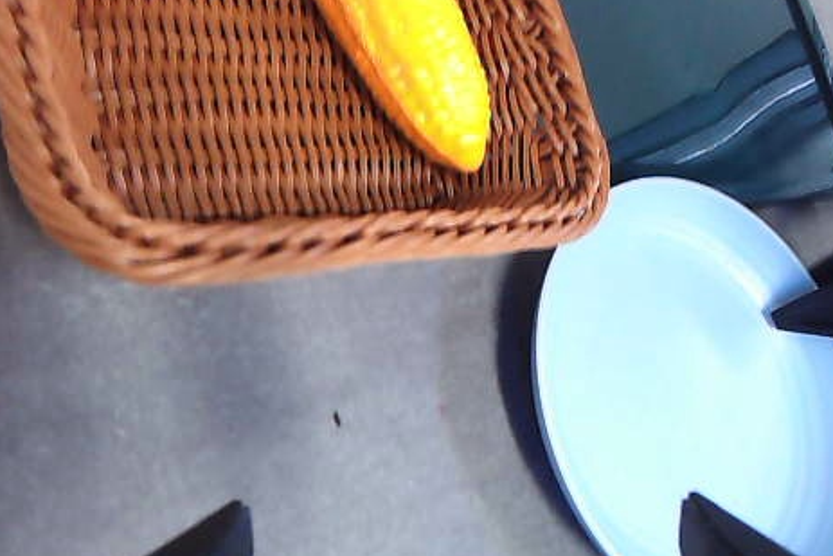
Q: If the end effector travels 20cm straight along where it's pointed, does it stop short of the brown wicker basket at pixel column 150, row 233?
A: Nope
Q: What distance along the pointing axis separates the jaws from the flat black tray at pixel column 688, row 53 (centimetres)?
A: 38.3cm
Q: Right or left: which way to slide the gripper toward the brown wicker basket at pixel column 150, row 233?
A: Left
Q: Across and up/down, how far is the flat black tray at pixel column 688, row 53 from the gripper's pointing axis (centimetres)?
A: 12.3cm right / 5.2cm up
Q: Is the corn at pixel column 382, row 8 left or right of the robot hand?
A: Left
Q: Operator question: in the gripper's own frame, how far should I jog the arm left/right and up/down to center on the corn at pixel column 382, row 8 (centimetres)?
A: 3.2cm left / 7.4cm up
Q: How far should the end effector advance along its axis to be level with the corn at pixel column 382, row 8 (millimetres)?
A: 209mm
